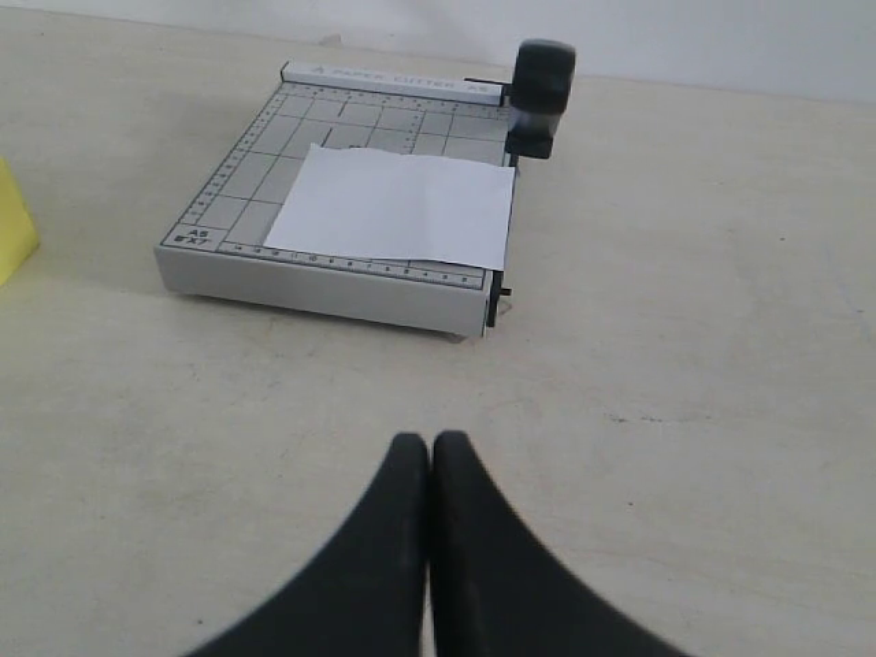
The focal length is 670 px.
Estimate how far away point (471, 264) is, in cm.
35.2
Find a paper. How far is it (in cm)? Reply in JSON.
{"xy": [360, 201], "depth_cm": 39.3}
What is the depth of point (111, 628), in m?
0.253
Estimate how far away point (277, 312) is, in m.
0.378
